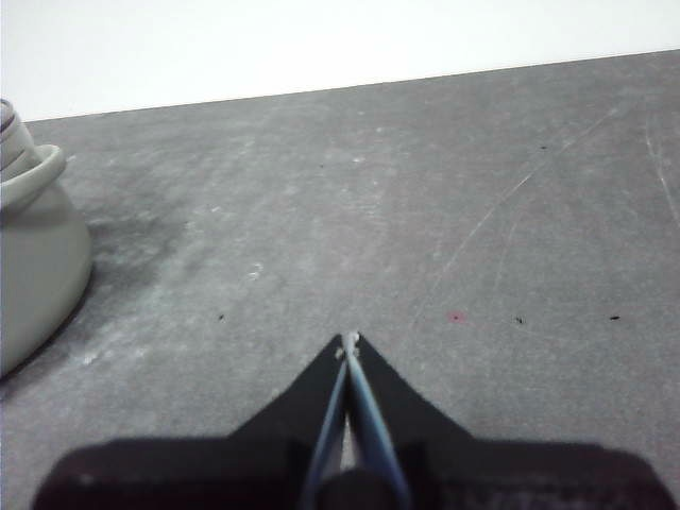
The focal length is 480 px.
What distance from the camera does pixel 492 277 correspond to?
32.3 cm

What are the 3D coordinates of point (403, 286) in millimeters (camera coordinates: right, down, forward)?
(38, 23, 330)

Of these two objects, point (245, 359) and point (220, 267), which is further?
point (220, 267)

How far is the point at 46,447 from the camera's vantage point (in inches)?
10.33

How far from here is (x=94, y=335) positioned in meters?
0.336

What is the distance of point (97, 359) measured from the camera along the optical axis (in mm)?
315

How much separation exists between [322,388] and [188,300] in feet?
0.924

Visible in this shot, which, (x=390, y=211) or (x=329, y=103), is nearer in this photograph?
(x=390, y=211)

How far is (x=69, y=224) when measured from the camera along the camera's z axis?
0.344 m

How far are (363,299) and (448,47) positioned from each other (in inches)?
20.31

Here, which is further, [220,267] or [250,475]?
[220,267]

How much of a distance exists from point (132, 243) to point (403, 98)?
0.410 m

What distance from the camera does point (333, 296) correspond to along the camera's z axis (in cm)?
33.2

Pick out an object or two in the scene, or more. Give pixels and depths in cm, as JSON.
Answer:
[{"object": "pot", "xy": [32, 255], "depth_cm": 29.7}]

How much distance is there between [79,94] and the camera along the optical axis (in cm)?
82.2

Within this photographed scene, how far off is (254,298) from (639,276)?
254mm

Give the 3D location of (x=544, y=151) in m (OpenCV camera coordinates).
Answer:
(0.189, -0.099, 0.465)

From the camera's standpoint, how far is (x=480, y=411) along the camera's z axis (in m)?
0.241
